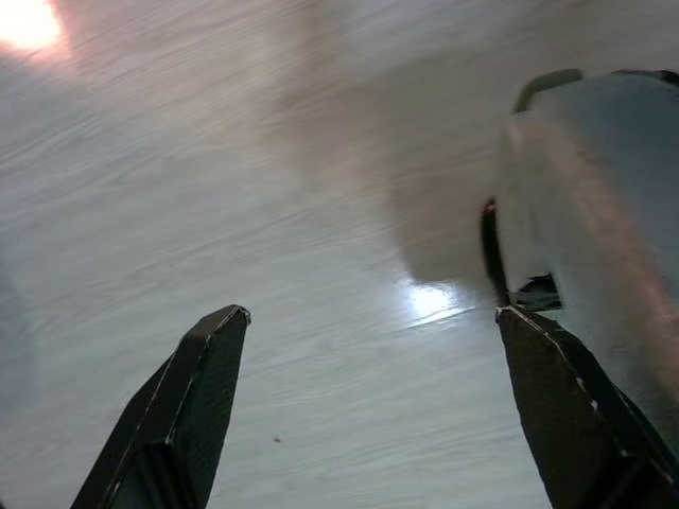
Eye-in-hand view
pixel (211, 271) depth from viewpoint	53.1 cm
pixel (223, 407) z distance from camera	8.9 cm
pixel (455, 58) z distance from camera	47.2 cm
